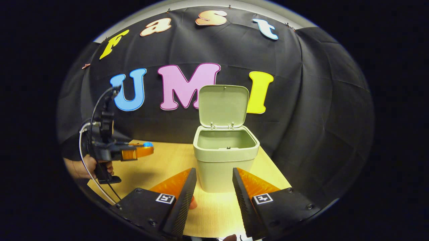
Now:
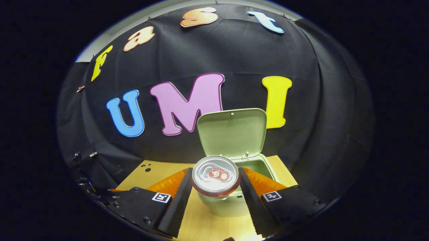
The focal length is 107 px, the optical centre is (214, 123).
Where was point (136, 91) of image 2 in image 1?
[145, 69]
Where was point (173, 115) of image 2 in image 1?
[174, 92]
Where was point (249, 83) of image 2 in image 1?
[239, 74]
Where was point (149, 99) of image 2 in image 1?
[154, 78]
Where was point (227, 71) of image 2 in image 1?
[224, 63]
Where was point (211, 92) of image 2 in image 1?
[208, 77]
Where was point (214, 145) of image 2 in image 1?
[207, 113]
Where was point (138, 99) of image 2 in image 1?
[144, 77]
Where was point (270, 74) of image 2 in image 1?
[256, 70]
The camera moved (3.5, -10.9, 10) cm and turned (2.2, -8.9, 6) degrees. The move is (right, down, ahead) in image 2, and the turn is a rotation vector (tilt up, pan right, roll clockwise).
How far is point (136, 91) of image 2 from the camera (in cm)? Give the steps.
In image 1: (145, 69)
Lens distortion: too large to triangulate
Depth ≈ 42.2 cm
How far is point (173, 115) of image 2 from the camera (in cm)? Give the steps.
In image 1: (174, 92)
Lens distortion: too large to triangulate
Depth ≈ 48.6 cm
